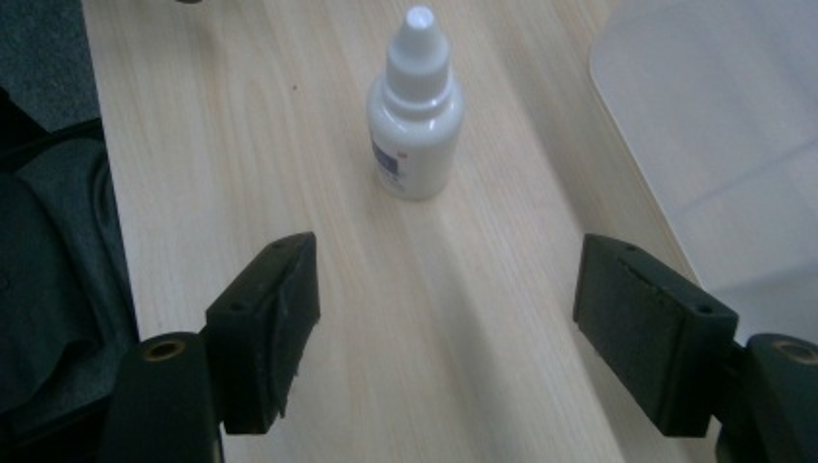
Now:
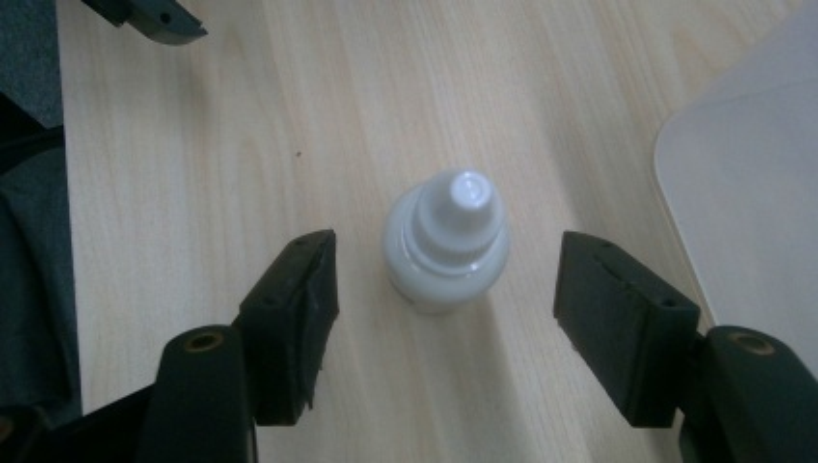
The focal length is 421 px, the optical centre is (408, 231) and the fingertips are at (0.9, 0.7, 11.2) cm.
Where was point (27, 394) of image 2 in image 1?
[67, 334]
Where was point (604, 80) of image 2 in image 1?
[543, 8]
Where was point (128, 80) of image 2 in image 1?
[145, 40]
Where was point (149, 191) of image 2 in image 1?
[172, 127]
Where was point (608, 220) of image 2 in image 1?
[556, 117]
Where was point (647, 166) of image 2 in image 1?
[584, 73]
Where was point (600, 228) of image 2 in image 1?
[550, 124]
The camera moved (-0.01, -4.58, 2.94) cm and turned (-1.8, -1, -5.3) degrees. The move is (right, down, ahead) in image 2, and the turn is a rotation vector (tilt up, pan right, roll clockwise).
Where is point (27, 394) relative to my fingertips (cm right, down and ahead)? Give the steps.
Same point in image 1: (67, 334)
Lens distortion: small
Corrected for the turn = (67, 334) rotated by (1.8, 1, 5.3) degrees = (74, 288)
Parallax in y = 288 - 394 = -106 px
Pixels from centre = 288 - 231 = 57 px
Depth = (focal length · move down - pixels from centre · move ahead) / parallax = (421 · (-4.58) - 57 · 2.94) / (-106) = (-1928.18 - 167.58) / (-106) = -2095.76 / (-106) = 19.8 cm
Right of the camera ≈ -18.0 cm
Down from the camera ≈ 7.8 cm
From the fingertips = (right, down, depth) - fingertips = (-18.0, 7.8, 19.8) - (0.9, 0.7, 11.2) = (-18.9, 7.1, 8.6) cm
Between the fingers? no
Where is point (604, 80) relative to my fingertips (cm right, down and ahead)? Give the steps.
Same point in image 1: (543, 8)
Lens distortion: small
Corrected for the turn = (543, 8) rotated by (1.8, 1, 5.3) degrees = (575, 4)
Parallax in y = 4 - 80 = -76 px
Pixels from centre = 4 - 231 = -227 px
Depth = (focal length · move down - pixels from centre · move ahead) / parallax = (421 · (-4.58) - (-227) · 2.94) / (-76) = (-1928.18 - (-667.38)) / (-76) = -1260.8 / (-76) = 16.6 cm
Right of the camera = (x - centre x) · depth / focal length = (604 - 408) · 16.6 / 421 = 7.7 cm
Down from the camera = (y - centre y) · depth / focal length = (80 - 231) · 16.6 / 421 = -6.0 cm
From the fingertips = (right, down, depth) - fingertips = (7.7, -6.0, 16.6) - (0.9, 0.7, 11.2) = (6.8, -6.7, 5.4) cm
Between the fingers? no
